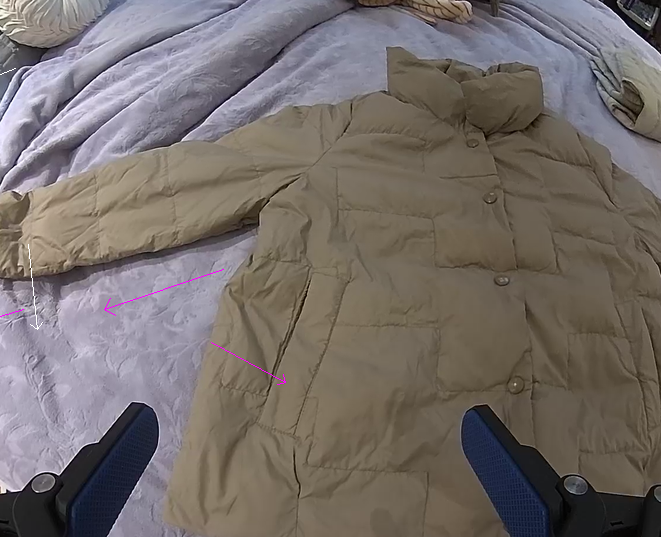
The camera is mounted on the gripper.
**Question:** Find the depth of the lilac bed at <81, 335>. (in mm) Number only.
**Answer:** 340

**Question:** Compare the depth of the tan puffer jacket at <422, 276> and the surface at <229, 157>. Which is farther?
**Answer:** surface at <229, 157>

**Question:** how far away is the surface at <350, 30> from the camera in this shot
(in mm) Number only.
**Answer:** 646

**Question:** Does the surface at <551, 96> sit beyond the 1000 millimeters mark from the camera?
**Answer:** No.

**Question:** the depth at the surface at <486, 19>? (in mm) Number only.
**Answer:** 682

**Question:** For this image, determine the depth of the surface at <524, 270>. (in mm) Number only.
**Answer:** 337

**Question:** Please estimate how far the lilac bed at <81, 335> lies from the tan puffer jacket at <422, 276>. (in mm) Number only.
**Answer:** 379

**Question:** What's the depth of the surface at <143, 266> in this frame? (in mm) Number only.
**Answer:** 380

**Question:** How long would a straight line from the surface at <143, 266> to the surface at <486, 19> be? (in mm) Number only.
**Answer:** 916

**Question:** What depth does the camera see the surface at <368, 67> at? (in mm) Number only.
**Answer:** 576

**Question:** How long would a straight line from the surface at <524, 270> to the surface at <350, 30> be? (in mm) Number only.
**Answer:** 609

